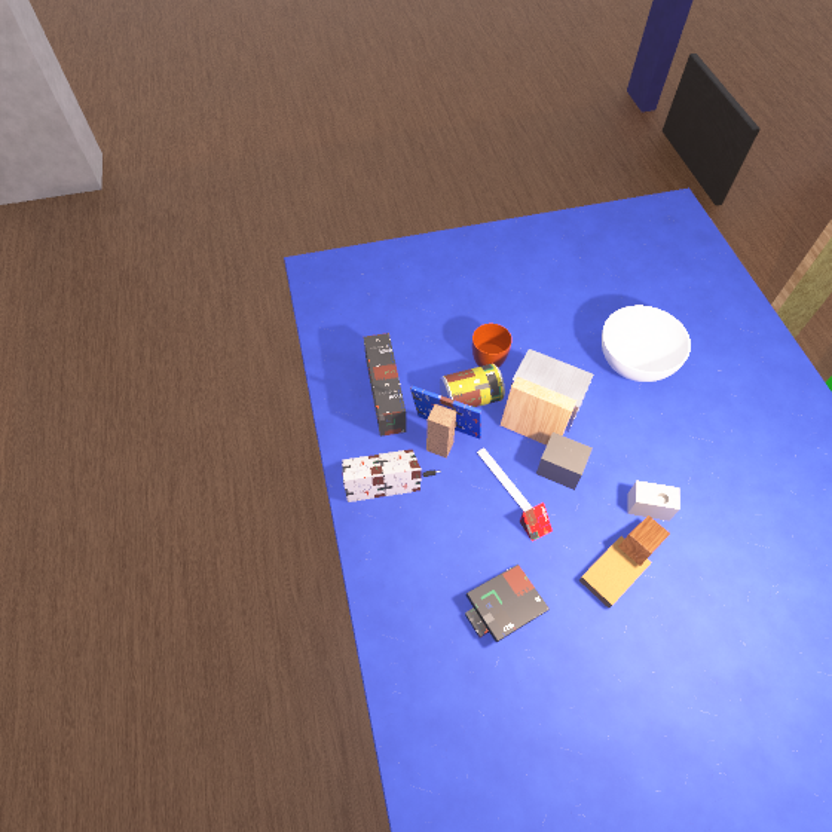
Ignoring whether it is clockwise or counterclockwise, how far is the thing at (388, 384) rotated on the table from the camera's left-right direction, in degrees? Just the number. 79
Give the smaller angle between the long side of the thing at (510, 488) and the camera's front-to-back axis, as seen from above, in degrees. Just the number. 33
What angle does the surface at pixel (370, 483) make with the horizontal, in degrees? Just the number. 88
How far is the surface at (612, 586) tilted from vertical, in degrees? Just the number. 90
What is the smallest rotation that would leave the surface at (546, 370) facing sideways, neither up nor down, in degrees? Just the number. 90
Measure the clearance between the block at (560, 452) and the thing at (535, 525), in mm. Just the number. 67
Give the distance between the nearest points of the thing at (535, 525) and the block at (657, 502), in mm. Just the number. 140
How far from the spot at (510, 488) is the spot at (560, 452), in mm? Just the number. 111
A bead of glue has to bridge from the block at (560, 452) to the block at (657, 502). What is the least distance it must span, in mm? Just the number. 89
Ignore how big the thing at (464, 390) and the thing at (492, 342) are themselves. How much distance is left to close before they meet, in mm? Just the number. 12
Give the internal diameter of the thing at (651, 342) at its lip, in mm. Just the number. 160
